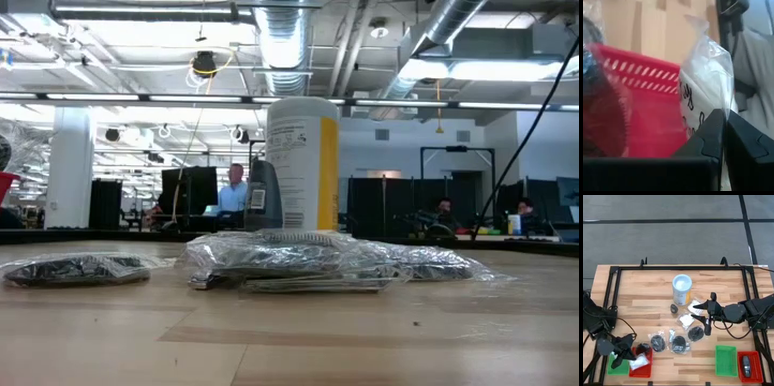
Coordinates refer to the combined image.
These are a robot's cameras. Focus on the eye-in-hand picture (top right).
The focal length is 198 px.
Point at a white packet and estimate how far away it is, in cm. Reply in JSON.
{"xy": [706, 87], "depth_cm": 11.3}
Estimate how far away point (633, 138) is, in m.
0.206
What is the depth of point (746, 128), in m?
0.079
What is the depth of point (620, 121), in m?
0.159
